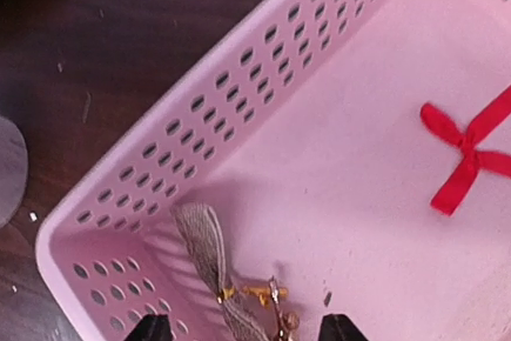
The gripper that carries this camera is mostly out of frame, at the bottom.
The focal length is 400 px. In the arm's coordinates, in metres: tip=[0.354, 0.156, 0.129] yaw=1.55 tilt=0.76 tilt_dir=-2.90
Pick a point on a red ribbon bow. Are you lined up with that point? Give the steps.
Red ribbon bow: pixel (439, 125)
Where the gripper would land if lowered straight down: (298, 289)
Offset right in the image ≈ 0.086 m
Offset up in the image ≈ 0.084 m
Image right, in the arm's axes = (cos(yaw), sin(yaw)) = (cos(1.55), sin(1.55)) = (0.021, 1.000)
Image up, in the arm's axes = (-sin(yaw), cos(yaw)) = (-1.000, 0.021)
Move = offset right · image right + offset up · image up = 0.086 · (0.021, 1.000) + 0.084 · (-1.000, 0.021) = (-0.082, 0.088) m
New position = tip + move = (0.354, 0.156) + (-0.082, 0.088) = (0.272, 0.244) m
Distance to move = √((-0.082)² + 0.088²) = 0.120 m
Lined up (within 0.02 m)? 0.120 ≥ 0.02, so no
